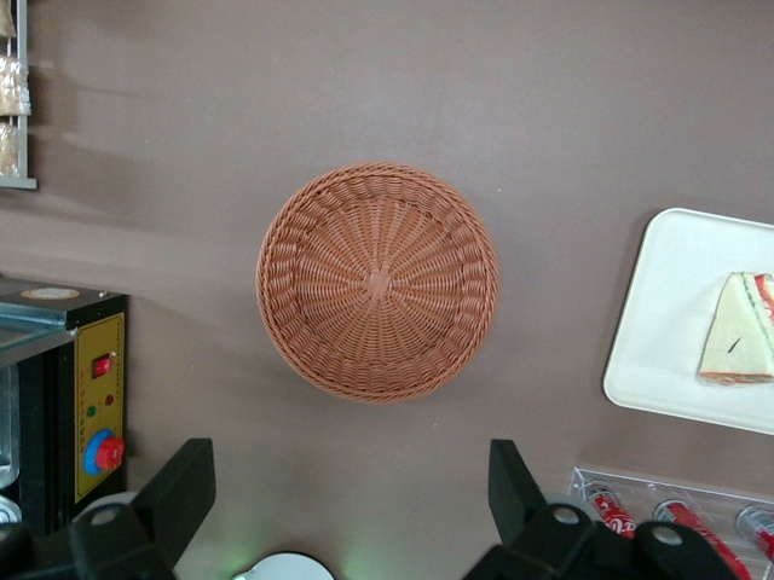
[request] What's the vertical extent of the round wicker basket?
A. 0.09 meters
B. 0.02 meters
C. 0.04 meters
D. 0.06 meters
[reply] D
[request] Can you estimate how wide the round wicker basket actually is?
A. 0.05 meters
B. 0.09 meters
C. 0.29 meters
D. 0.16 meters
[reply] C
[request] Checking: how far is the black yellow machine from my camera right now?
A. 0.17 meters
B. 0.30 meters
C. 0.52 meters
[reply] C
